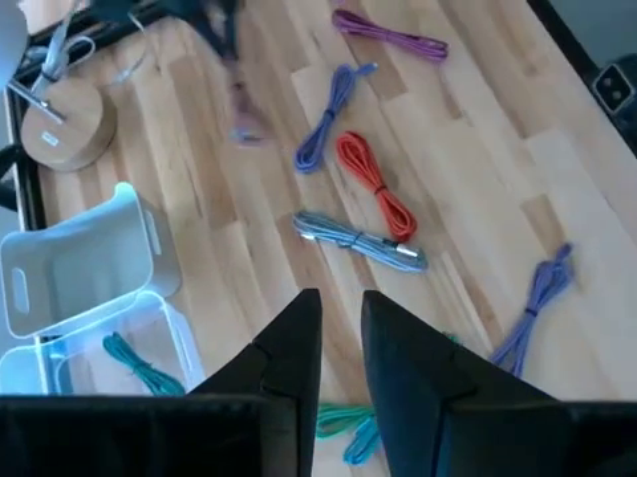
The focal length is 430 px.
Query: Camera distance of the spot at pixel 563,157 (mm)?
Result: Maybe 495 millimeters.
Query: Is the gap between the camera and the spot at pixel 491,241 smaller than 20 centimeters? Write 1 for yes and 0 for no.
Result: 0
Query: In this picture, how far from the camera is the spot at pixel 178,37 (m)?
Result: Approximately 0.659 meters.
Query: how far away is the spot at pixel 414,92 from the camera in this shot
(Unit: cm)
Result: Its depth is about 55.4 centimeters.
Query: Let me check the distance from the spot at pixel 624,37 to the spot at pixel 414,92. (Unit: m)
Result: Around 1.303 meters.
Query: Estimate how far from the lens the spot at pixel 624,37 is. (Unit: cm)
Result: That's 141.2 centimeters.
